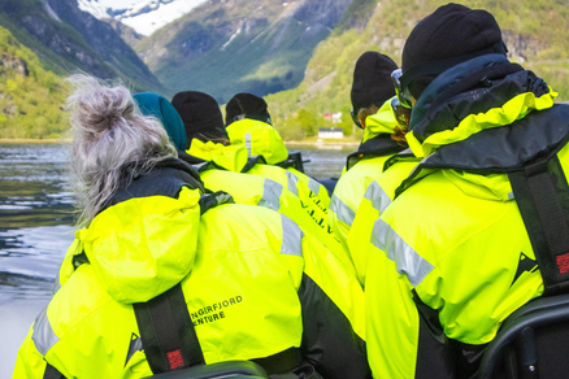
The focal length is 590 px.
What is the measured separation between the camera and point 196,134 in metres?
3.74

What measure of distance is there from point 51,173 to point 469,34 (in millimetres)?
16270

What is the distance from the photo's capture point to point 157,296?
1481mm

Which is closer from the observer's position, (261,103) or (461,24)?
(461,24)

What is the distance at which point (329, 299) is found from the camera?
170 centimetres

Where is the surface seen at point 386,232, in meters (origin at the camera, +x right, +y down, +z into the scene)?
(0.26, 0.11, 1.52)

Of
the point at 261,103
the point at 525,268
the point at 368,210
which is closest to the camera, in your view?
the point at 525,268

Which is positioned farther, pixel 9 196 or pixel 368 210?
pixel 9 196

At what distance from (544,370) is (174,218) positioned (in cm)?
91

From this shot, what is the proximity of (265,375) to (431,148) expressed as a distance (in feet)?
2.31

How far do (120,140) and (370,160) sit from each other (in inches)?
71.0

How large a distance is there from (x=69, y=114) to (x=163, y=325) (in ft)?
2.60

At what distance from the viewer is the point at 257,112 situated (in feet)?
15.5

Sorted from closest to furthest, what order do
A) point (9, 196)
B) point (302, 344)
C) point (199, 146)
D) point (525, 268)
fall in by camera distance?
point (525, 268) → point (302, 344) → point (199, 146) → point (9, 196)

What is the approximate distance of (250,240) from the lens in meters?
1.59

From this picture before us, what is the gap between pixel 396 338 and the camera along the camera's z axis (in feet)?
5.06

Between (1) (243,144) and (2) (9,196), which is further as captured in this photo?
(2) (9,196)

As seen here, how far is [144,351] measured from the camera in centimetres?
149

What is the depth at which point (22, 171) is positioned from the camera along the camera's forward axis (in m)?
16.2

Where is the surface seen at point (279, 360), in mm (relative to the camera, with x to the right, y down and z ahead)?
(-13, 477, 1621)

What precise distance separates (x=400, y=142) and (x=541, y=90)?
1.47 m

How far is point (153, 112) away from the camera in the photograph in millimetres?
2072

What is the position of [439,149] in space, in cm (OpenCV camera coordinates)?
(38, -10, 147)
